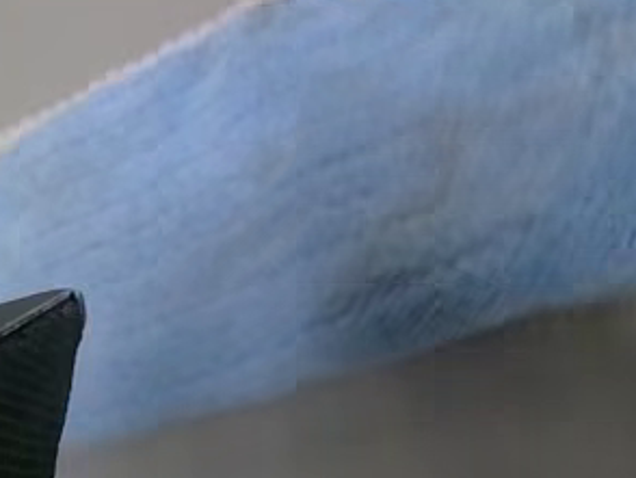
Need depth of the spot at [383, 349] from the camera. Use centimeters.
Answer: 14.1
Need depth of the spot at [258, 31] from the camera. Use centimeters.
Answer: 19.9
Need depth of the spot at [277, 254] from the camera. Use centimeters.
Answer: 16.2
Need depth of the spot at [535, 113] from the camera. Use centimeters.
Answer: 13.7
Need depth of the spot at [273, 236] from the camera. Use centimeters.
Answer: 16.5
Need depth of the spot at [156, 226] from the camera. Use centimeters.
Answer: 19.3
